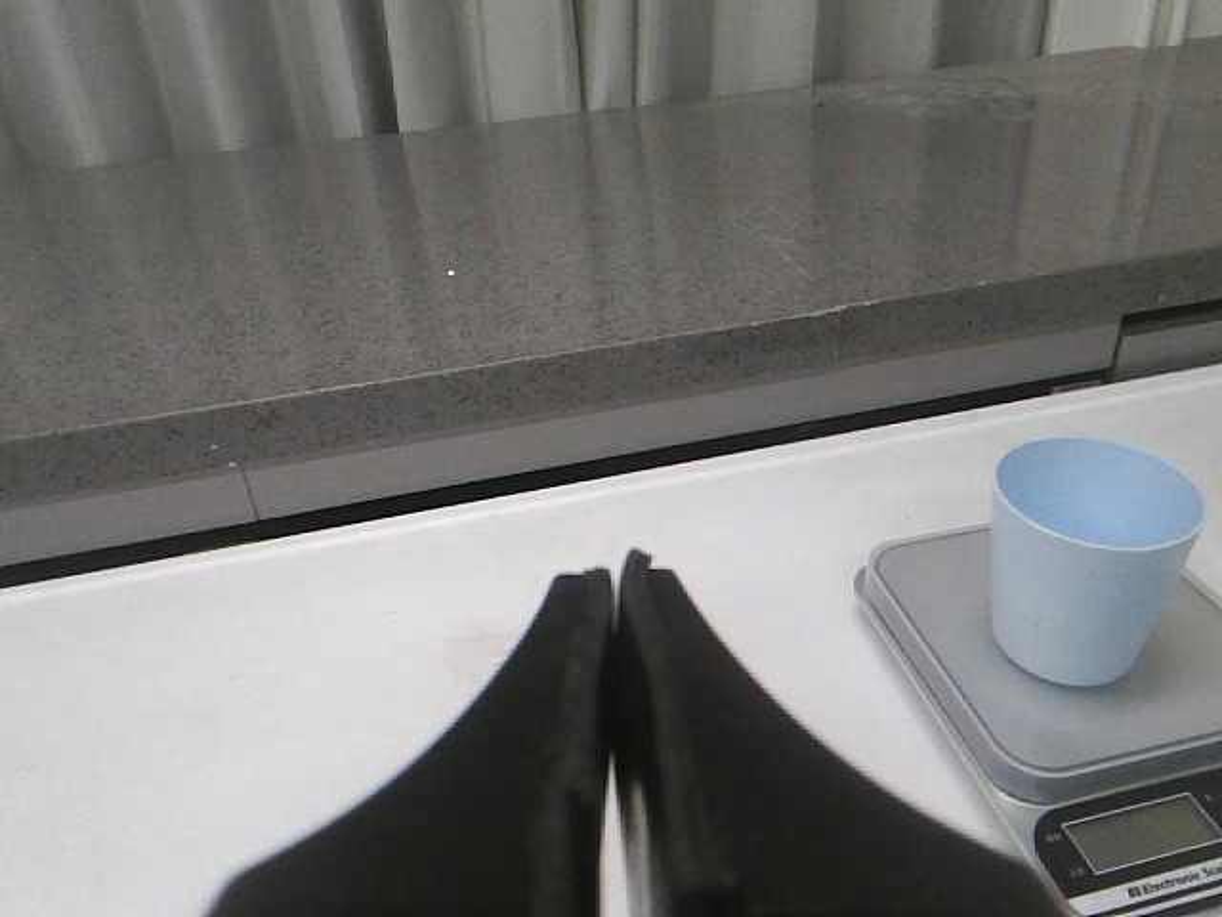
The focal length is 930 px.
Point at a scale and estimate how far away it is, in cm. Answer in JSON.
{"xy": [1100, 778], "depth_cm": 36.0}
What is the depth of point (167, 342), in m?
0.598
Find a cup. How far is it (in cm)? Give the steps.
Pixel: (1096, 516)
Opposite edges: (1097, 440), (1097, 684)
Apparent size = 684 - 440 = 244 px
Real size: about 9.9 cm
Distance from the camera = focal length * real size / apparent size = 930 * 9.9 / 244 = 37.7 cm
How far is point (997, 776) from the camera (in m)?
0.369
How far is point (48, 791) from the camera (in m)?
0.419
